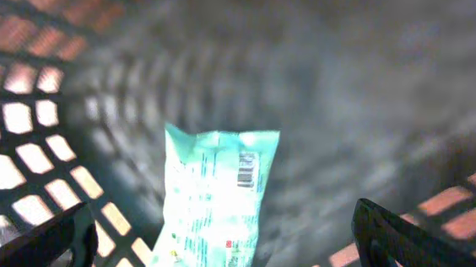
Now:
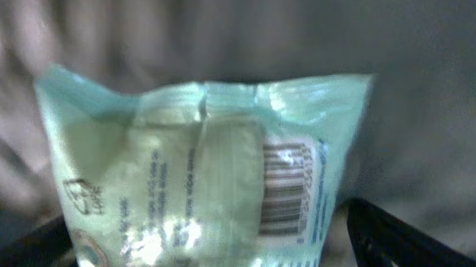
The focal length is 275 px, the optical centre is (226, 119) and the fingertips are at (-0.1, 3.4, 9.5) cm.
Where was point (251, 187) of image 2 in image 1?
[234, 168]
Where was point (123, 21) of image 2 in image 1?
[187, 107]
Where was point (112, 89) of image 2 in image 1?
[186, 132]
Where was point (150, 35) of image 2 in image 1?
[197, 113]
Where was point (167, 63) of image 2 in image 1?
[204, 122]
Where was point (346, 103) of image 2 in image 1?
[271, 141]
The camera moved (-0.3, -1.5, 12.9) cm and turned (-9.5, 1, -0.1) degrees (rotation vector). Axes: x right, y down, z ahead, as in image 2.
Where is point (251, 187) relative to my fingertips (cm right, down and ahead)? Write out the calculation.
Same point in image 1: (234, 168)
Lens distortion: small
Corrected for the turn = (234, 168) rotated by (9.5, -1, 0.1) degrees = (229, 122)
Parallax in y = 122 - 187 = -65 px
Pixels from centre = 122 - 119 = 3 px
Depth = (focal length * move down - pixels from centre * move ahead) / parallax = (275 * (-1.5) - 3 * 12.9) / (-65) = (-412.5 - 38.7) / (-65) = -451.2 / (-65) = 6.9 cm
Right of the camera = (x - centre x) * depth / focal length = (251 - 226) * 6.9 / 275 = 0.6 cm
Down from the camera = (y - centre y) * depth / focal length = (187 - 119) * 6.9 / 275 = 1.7 cm
Offset = (right, down, depth) - fingertips = (0.6, 1.7, 6.9) - (-0.1, 3.4, 9.5) = (0.7, -1.7, -2.6) cm
Between the fingers? no
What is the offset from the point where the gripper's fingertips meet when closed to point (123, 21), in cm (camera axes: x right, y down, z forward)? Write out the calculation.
Same point in image 1: (187, 107)
Lens distortion: small
Corrected for the turn = (187, 107) rotated by (9.5, -1, 0.1) degrees = (181, 60)
Parallax in x = 181 - 123 = 58 px
Pixels from centre = 181 - 226 = -45 px
Depth = (focal length * move right - pixels from centre * move ahead) / parallax = (275 * (-0.3) - (-45) * 12.9) / 58 = (-82.5 - (-580.5)) / 58 = 498 / 58 = 8.6 cm
Right of the camera = (x - centre x) * depth / focal length = (123 - 226) * 8.6 / 275 = -3.2 cm
Down from the camera = (y - centre y) * depth / focal length = (21 - 119) * 8.6 / 275 = -3.1 cm
Offset = (right, down, depth) - fingertips = (-3.2, -3.1, 8.6) - (-0.1, 3.4, 9.5) = (-3.1, -6.5, -0.9) cm
Between the fingers? no
